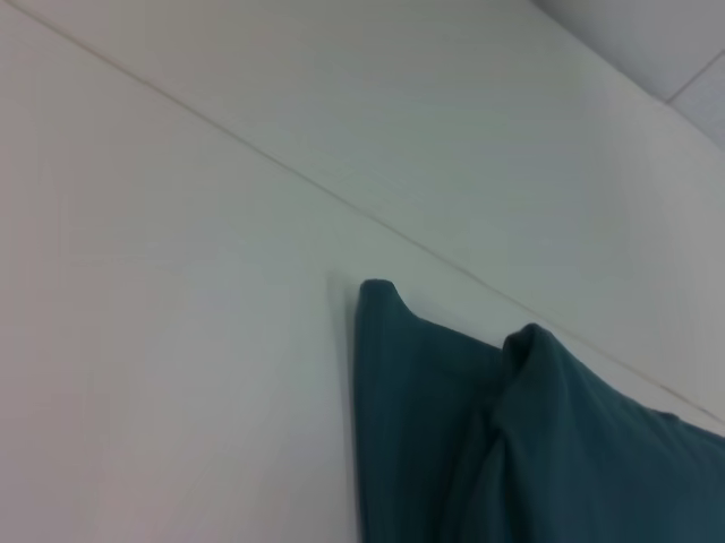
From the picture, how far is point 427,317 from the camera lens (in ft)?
0.973

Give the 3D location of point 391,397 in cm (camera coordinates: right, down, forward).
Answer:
(1.3, 4.2, 24.1)

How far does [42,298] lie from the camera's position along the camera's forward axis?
0.642 ft

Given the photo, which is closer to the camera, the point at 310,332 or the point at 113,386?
the point at 113,386

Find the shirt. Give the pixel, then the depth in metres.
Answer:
(453, 430), 0.252 metres

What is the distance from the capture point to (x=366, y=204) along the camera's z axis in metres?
0.326

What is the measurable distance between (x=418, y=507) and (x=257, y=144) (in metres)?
0.170

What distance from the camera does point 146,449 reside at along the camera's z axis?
18.5 centimetres

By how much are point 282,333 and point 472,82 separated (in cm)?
34.7

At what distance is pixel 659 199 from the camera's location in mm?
610

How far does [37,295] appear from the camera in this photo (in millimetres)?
195

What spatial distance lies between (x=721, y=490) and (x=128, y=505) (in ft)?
0.961

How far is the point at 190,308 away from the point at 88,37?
0.441 feet

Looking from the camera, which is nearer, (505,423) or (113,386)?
(113,386)

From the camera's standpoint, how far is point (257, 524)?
0.622 feet

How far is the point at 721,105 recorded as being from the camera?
88.2 centimetres

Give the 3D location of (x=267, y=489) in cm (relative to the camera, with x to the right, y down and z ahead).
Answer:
(-2.5, 6.1, 19.8)

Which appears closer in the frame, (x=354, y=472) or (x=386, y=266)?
(x=354, y=472)
